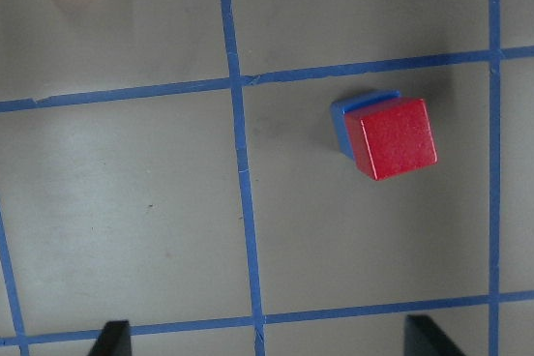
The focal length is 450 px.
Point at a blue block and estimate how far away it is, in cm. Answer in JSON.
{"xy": [341, 106], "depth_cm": 37.5}
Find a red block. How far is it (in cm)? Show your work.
Pixel: (389, 132)
Edges: (382, 101), (400, 173)
Apparent size = √((400 - 382)² + (173 - 101)²) = 74 px
Actual size ≈ 5.7 cm
Depth = focal length × actual size / apparent size = 450 × 5.7 / 74 = 34.7 cm
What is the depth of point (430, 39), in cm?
40.7
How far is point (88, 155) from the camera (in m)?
0.43
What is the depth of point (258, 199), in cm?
43.5
